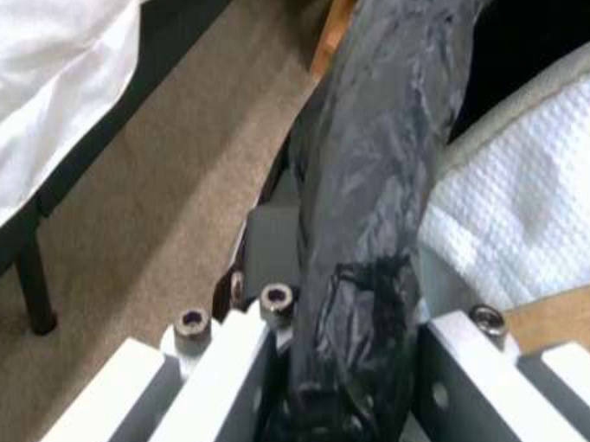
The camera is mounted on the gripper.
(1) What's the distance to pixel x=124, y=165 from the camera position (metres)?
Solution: 0.629 m
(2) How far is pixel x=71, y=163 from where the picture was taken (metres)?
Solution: 0.357 m
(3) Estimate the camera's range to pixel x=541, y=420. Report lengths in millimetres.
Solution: 66 mm
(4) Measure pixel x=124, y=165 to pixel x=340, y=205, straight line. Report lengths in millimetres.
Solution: 620 mm
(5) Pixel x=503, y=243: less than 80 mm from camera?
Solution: no
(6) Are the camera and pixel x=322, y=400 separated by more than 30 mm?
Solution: yes
